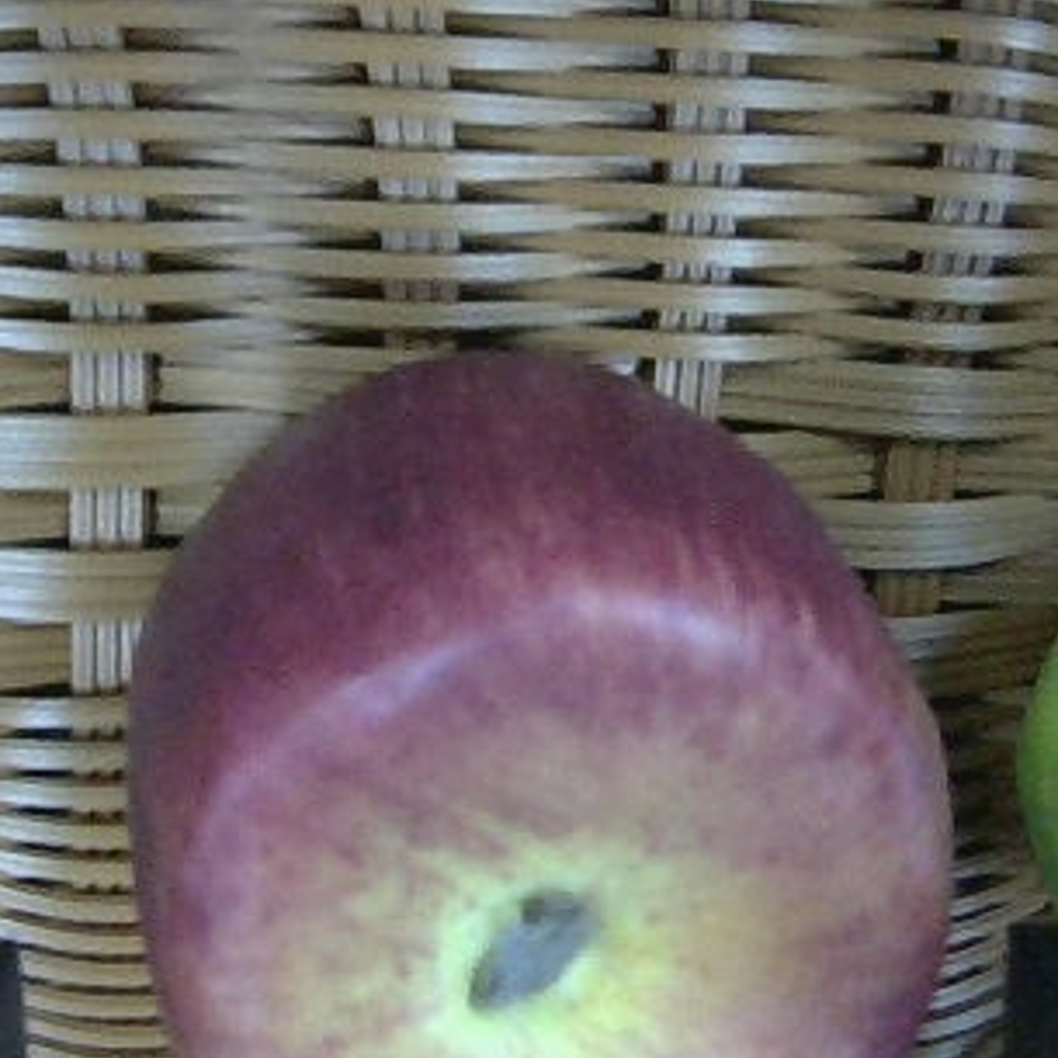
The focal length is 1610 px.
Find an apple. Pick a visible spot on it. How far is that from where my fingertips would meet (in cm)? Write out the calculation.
Where the fingertips would meet: at (504, 974), depth ≈ 16.0 cm
Apple: at (542, 785), depth ≈ 12.5 cm
Ahead = object depth - fingertip depth = 12.5 - 16.0 = -3.5 cm
Right of the fingertips ≈ 0.0 cm
Down from the fingertips ≈ -2.7 cm
Straight-line distance = √(ahead² + right² + down²) = √((-3.5)² + 0.0² + (-2.7)²) = 4.4 cm
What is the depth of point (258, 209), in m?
0.175
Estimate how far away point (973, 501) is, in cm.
20.0
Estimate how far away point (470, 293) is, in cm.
18.2
